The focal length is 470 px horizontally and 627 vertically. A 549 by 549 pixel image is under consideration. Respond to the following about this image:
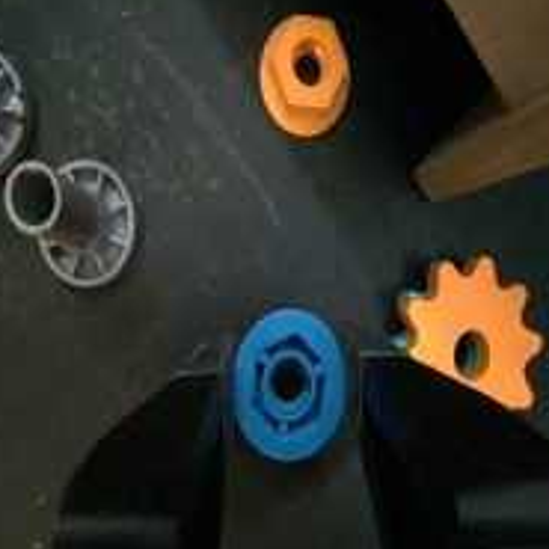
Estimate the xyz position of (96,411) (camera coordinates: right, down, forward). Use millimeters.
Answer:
(-63, 36, 162)

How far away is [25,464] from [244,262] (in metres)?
0.094

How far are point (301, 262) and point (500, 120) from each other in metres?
0.074

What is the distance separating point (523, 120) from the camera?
4.51 inches

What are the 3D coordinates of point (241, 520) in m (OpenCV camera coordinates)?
(-0.012, 0.067, 0.166)

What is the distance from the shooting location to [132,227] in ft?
0.519

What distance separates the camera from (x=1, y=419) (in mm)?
159

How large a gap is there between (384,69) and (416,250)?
53mm

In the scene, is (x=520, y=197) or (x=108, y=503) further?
(x=520, y=197)

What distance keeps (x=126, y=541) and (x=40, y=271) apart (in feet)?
0.381

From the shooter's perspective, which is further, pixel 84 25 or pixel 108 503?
pixel 84 25

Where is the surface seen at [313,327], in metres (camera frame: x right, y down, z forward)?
(0.011, 0.011, 0.130)

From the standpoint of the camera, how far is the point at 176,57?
17.1 centimetres

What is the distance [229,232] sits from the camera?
170 mm

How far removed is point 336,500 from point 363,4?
0.459 ft

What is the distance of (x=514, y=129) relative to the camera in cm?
11.9

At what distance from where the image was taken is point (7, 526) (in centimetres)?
15.7

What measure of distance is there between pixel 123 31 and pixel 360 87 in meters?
0.089

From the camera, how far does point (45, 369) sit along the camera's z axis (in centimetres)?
16.1

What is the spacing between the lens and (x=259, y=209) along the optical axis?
171 millimetres

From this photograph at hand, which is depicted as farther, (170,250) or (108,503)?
(170,250)
